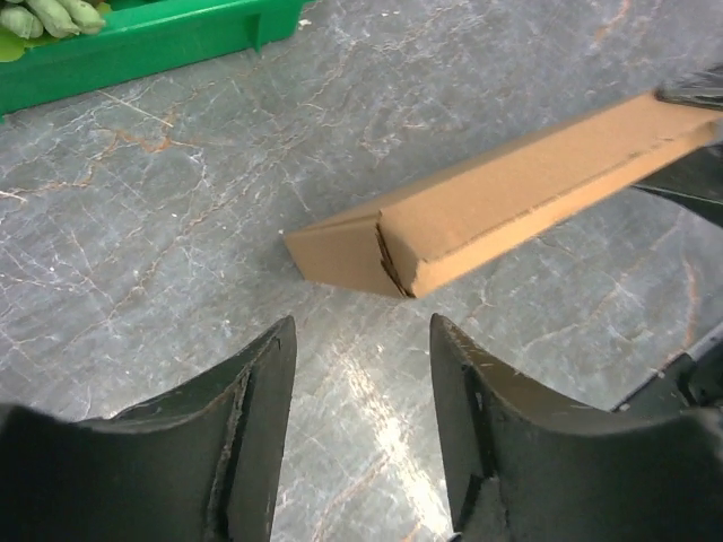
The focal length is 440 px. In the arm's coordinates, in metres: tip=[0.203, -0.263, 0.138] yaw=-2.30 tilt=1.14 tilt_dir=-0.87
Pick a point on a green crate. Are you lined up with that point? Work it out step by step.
Green crate: at (147, 38)
Where the gripper would land if lowered straight down: (303, 354)
Error right in the picture ≈ -0.096 m
Error up in the picture ≈ 0.160 m
Picture right, in the arm's axes = (cos(yaw), sin(yaw)) = (cos(-2.30), sin(-2.30)) = (-0.666, -0.746)
Picture up, in the arm's axes = (-sin(yaw), cos(yaw)) = (0.746, -0.666)
Move = error right * picture right + error up * picture up = -0.096 * (-0.666, -0.746) + 0.160 * (0.746, -0.666) = (0.183, -0.035) m
Target = tip + move = (0.203, -0.263) + (0.183, -0.035) = (0.386, -0.298) m
Distance to move = sqrt(0.183^2 + (-0.035)^2) = 0.186 m
Lined up (within 0.02 m)? 0.186 >= 0.02, so no
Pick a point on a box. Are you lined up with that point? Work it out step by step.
Box: at (400, 245)
Where the gripper would land if lowered straight down: (303, 354)
Error right in the picture ≈ 0.011 m
Error up in the picture ≈ 0.027 m
Picture right, in the arm's axes = (cos(yaw), sin(yaw)) = (cos(-2.30), sin(-2.30)) = (-0.666, -0.746)
Picture up, in the arm's axes = (-sin(yaw), cos(yaw)) = (0.746, -0.666)
Move = error right * picture right + error up * picture up = 0.011 * (-0.666, -0.746) + 0.027 * (0.746, -0.666) = (0.013, -0.026) m
Target = tip + move = (0.203, -0.263) + (0.013, -0.026) = (0.216, -0.289) m
Distance to move = sqrt(0.013^2 + (-0.026)^2) = 0.029 m
Lined up (within 0.02 m)? 0.029 >= 0.02, so no
